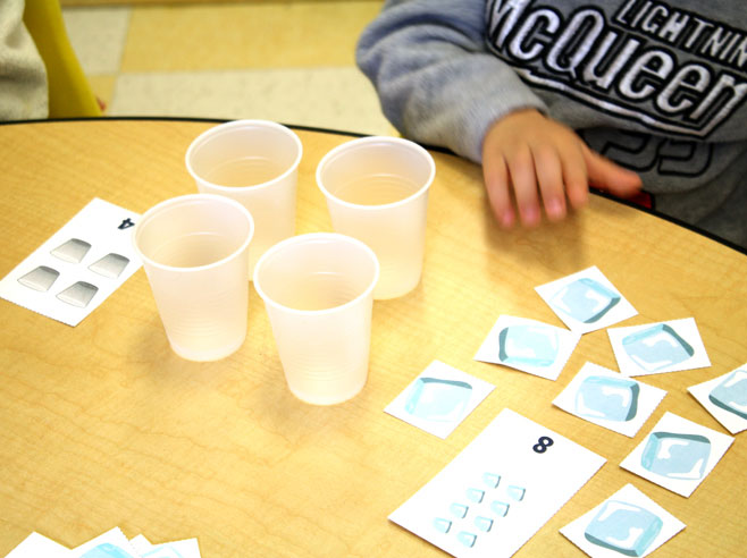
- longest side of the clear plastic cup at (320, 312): 3.8 in.
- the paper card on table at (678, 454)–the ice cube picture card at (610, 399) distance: 2.0 in.
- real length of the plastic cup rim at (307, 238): 2.8 in.
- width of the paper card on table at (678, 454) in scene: 1.9 in.
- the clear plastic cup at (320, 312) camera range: 28.2 in.
